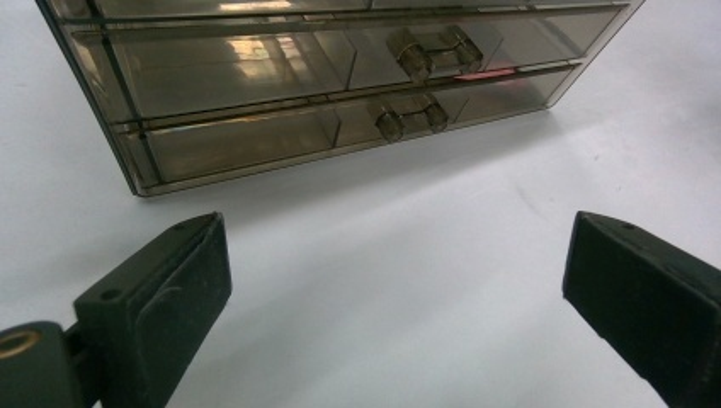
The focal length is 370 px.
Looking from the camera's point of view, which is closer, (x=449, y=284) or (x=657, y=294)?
(x=657, y=294)

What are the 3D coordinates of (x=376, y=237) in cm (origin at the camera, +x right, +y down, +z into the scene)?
(0.7, 1.4, 15.7)

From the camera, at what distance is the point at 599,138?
23.3cm

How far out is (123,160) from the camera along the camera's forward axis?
4.71 inches

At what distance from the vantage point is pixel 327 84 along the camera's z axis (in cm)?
13.5

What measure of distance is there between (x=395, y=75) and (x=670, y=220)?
186 millimetres

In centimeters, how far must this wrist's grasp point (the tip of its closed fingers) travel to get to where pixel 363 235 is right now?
4.4

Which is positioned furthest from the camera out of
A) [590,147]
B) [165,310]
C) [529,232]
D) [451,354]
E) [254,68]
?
[590,147]

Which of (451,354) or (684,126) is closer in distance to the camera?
(451,354)

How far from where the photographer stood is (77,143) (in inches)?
5.77

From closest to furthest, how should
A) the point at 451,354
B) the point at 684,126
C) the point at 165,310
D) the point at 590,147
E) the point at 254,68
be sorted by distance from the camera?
the point at 165,310 < the point at 254,68 < the point at 451,354 < the point at 590,147 < the point at 684,126

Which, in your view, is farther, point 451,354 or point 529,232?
point 529,232

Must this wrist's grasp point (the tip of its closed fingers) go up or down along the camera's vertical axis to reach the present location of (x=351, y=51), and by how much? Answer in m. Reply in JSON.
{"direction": "up", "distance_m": 0.060}

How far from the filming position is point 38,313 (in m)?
0.12

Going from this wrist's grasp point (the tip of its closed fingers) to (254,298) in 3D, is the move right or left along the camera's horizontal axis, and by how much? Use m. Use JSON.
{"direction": "left", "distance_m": 0.048}

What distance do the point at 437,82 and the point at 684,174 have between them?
19.3 cm

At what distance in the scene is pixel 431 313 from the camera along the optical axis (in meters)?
0.15

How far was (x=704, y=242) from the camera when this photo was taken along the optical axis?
20.8 cm

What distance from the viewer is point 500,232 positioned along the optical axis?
17.5cm

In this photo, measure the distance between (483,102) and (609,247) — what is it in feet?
0.43

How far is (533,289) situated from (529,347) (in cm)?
2.6

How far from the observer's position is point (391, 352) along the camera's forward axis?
0.13 m

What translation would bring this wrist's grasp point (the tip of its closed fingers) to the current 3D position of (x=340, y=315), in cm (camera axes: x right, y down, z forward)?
(-1.7, 3.4, 2.3)

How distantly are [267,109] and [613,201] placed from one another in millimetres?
193

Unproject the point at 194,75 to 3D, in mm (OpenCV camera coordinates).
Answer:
(-49, -38, 108)

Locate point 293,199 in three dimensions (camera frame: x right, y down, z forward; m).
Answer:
(-0.029, -0.002, 0.157)

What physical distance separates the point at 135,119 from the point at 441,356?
131 millimetres
